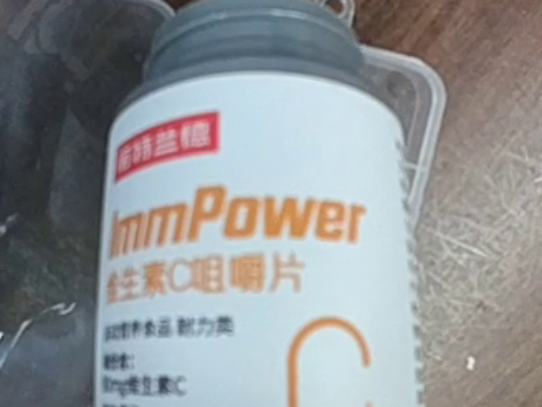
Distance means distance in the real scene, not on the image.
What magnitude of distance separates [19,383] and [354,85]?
14.3 cm

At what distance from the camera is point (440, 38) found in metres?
0.149

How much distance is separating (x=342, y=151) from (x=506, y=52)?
104mm

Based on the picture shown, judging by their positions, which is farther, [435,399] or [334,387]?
[435,399]

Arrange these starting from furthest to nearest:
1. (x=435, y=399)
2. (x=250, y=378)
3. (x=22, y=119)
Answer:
1. (x=435, y=399)
2. (x=22, y=119)
3. (x=250, y=378)

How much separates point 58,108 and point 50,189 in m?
0.023

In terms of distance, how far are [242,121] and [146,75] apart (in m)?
0.026

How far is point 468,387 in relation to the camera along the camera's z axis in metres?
0.168

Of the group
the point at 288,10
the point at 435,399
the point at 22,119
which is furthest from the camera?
the point at 435,399

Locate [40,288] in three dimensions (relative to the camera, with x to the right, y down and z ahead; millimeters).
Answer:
(-69, 25, 155)

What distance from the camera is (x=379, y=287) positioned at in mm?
71

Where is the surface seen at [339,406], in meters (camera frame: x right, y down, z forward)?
(0.008, 0.024, 0.063)

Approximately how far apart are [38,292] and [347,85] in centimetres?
11.9

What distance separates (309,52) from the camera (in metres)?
0.084

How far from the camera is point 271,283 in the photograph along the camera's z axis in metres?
0.066

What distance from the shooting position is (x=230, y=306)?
65mm

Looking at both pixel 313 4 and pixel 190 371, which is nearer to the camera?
pixel 190 371

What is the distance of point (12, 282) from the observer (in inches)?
6.08

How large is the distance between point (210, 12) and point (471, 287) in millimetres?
118

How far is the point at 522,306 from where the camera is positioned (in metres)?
0.164

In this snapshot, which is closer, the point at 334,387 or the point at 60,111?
the point at 334,387

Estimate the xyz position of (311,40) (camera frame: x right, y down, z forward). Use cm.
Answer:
(0.6, -2.6, 8.5)

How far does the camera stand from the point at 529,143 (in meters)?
0.156
